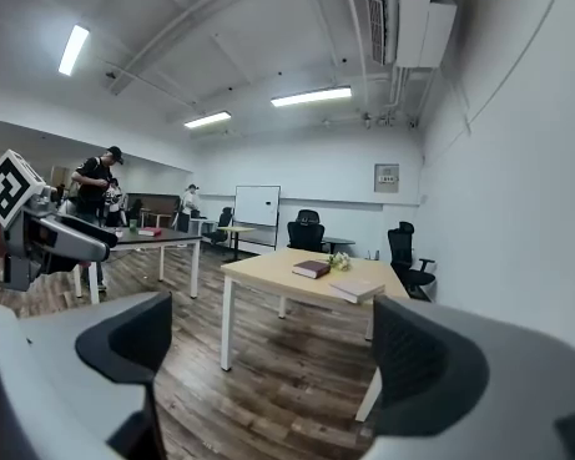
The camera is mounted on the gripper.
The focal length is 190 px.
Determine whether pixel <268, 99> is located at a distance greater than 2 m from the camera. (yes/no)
yes
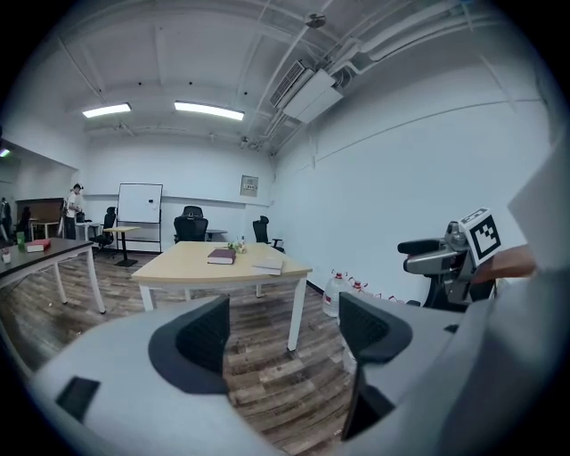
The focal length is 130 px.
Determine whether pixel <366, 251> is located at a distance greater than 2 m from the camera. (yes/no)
no
